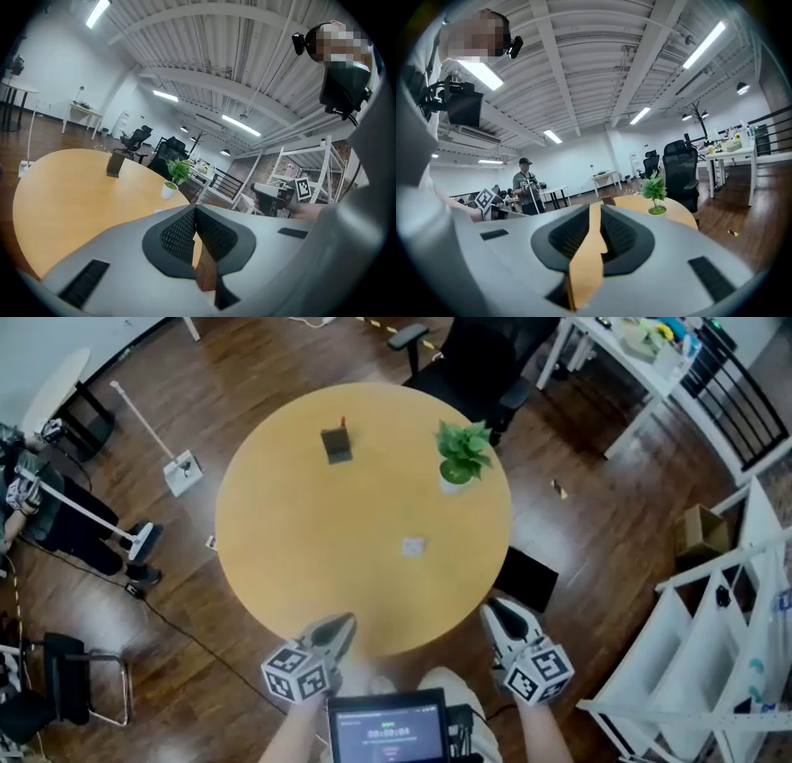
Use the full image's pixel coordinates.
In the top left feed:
Question: distance the point at (160, 87) and the card stand seen at (115, 163)
(in centimetres) Roughly is fine.
Answer: 481 centimeters

Question: Say how far the point at (124, 102) is from the point at (181, 196). (in centimetres) Roughly is fine.
Answer: 413 centimeters

Question: Give an estimate of the distance between the point at (251, 104) and the point at (182, 239). (in centimetres) Roughly is fine.
Answer: 250 centimeters

Question: Please determine how far apart the point at (270, 101) and the point at (127, 192) are. (in centimetres) Roughly is fine.
Answer: 278 centimeters

